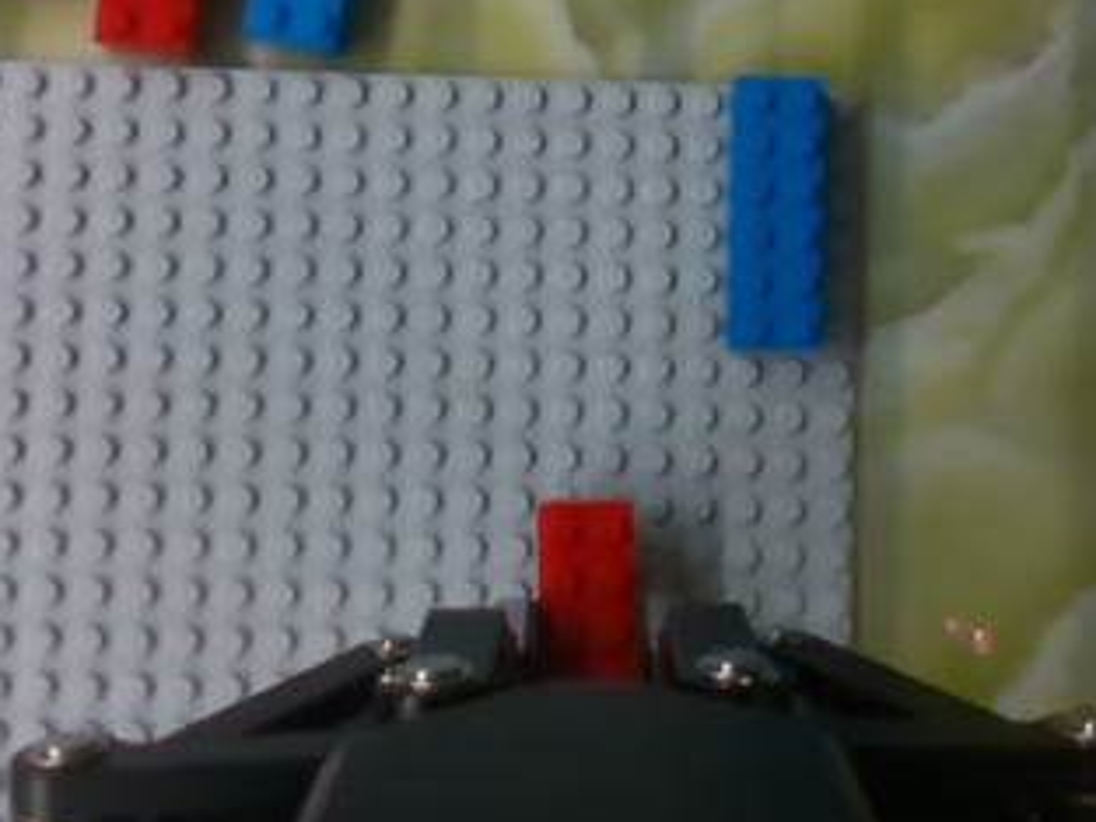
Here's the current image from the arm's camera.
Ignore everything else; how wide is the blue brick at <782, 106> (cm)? 1.6cm
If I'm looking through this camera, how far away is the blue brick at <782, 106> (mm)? 274mm
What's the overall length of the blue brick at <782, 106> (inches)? 1.8in
